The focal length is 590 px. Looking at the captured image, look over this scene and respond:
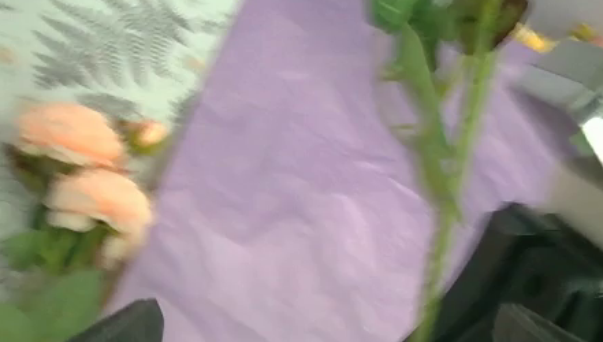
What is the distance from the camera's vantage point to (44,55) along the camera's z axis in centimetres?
49.5

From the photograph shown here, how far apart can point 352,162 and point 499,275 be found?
0.413m

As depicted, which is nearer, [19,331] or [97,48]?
[19,331]

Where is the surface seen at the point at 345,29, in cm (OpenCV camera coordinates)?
(5.0, -15.6, 67.5)

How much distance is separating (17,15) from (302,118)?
10.09 inches

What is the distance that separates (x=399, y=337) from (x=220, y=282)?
17.6 cm

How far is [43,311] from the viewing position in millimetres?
381

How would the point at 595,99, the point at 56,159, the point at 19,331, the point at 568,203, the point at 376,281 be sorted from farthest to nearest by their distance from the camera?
the point at 376,281 > the point at 56,159 > the point at 19,331 > the point at 568,203 > the point at 595,99

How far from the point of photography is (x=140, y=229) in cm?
41.6

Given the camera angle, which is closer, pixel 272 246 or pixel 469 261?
pixel 469 261

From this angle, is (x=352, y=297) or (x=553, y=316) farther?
(x=352, y=297)

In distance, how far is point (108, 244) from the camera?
0.403 meters

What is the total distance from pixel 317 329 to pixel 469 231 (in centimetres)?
22.7

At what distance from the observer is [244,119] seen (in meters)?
0.556

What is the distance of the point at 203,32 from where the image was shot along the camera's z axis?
580mm

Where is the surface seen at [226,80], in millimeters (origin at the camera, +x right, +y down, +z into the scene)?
(-69, -83, 568)

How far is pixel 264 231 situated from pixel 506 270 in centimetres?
34.4

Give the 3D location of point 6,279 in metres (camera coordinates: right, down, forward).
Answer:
(-0.200, 0.075, 0.405)

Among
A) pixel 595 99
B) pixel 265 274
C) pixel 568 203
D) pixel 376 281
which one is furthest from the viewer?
pixel 376 281

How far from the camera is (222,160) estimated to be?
1.726 ft

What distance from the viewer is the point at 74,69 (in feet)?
1.647

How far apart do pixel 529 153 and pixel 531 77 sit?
59.3 centimetres

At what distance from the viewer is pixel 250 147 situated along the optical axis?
0.545 m
